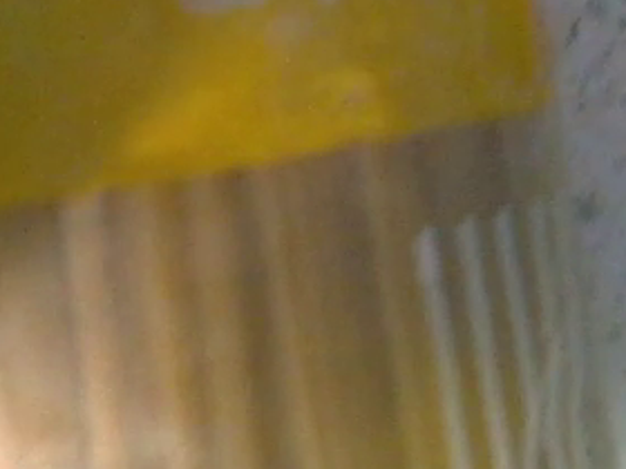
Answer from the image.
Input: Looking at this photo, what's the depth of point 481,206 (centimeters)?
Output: 9.7
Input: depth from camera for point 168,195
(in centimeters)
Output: 8.9
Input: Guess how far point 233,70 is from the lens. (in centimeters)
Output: 8.5
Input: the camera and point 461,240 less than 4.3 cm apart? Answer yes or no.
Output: no
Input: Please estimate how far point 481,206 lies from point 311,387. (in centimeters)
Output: 2.7
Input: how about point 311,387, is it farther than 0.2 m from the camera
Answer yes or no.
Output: no
